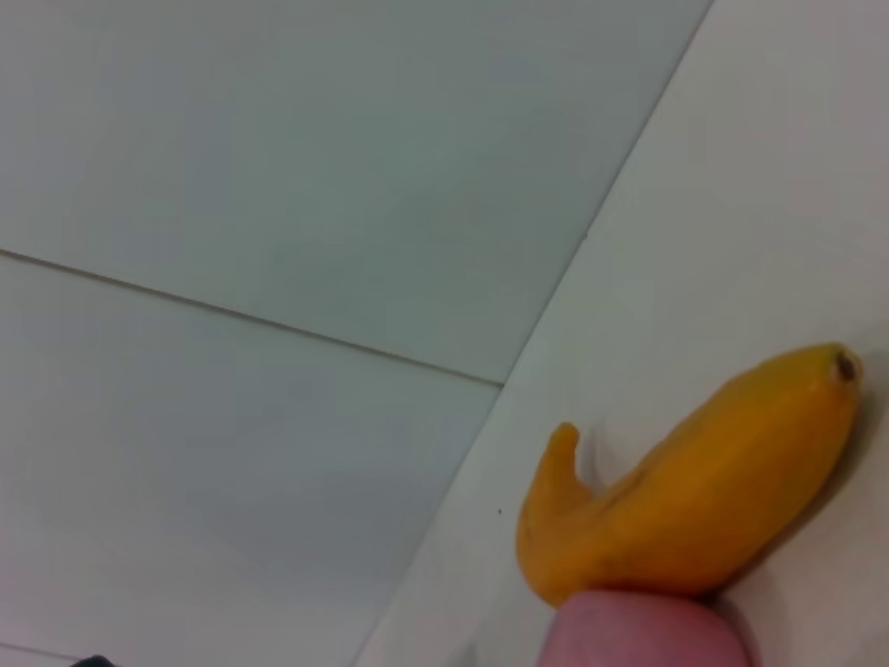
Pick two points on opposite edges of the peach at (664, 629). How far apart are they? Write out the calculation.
Real size ≈ 5.3 cm
Opposite edges: (548, 629), (732, 629)
Apparent size = 732 - 548 = 184 px
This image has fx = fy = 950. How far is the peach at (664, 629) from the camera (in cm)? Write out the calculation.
Distance = focal length * real size / apparent size = 950 * 5.3 / 184 = 27.4 cm
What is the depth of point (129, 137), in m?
0.466
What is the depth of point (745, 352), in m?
0.307
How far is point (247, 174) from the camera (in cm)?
47.7
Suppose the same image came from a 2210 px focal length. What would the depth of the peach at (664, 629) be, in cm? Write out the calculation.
Distance = focal length * real size / apparent size = 2210 * 5.3 / 184 = 63.7 cm
